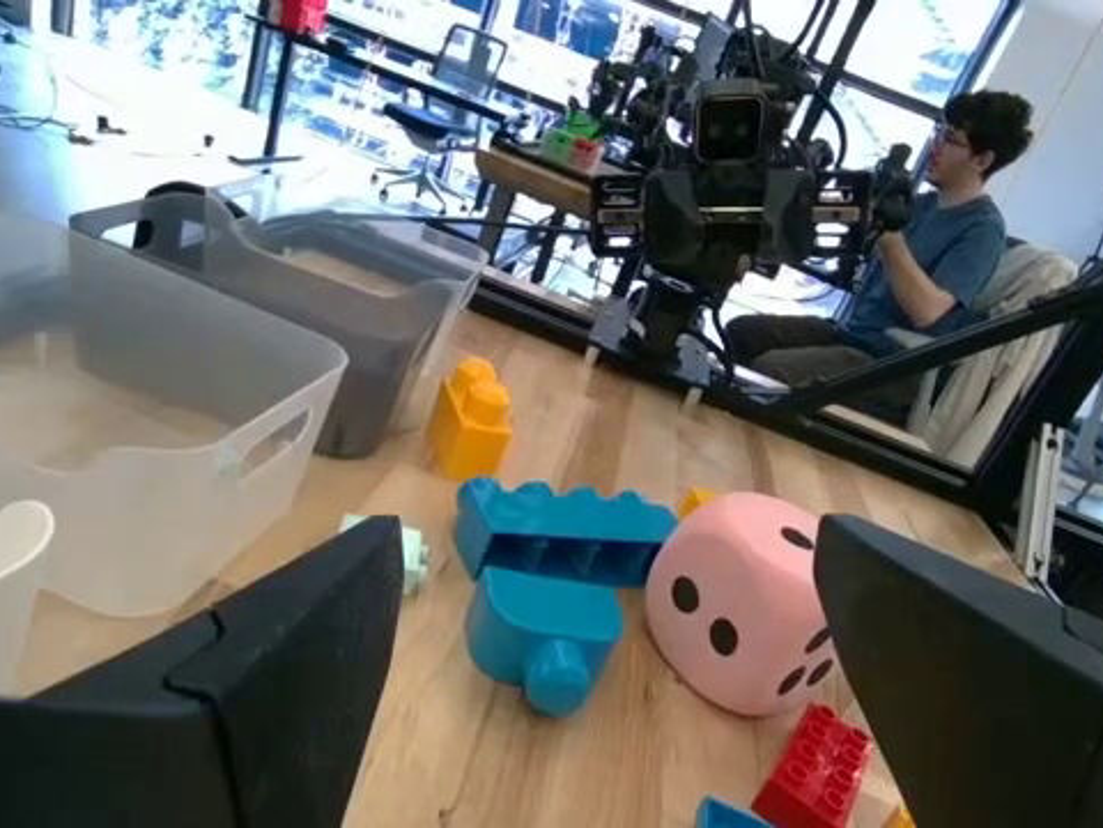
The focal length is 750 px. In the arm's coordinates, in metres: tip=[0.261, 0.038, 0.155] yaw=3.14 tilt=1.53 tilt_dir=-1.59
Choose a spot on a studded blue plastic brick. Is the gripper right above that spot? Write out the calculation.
Studded blue plastic brick: pixel (541, 619)
Spot straight below the gripper: below the picture
Offset right in the picture ≈ 0.031 m
Offset up in the picture ≈ 0.166 m
Picture right, in the arm's axes = (cos(yaw), sin(yaw)) = (cos(3.14), sin(3.14)) = (-1.000, 0.002)
Picture up, in the arm's axes = (-sin(yaw), cos(yaw)) = (-0.002, -1.000)
Move = offset right · picture right + offset up · picture up = 0.031 · (-1.000, 0.002) + 0.166 · (-0.002, -1.000) = (-0.031, -0.166) m
Target = tip + move = (0.261, 0.038) + (-0.031, -0.166) = (0.230, -0.128) m
Distance to move = √((-0.031)² + (-0.166)²) = 0.169 m
Lined up (within 0.02 m)? 0.169 ≥ 0.02, so no
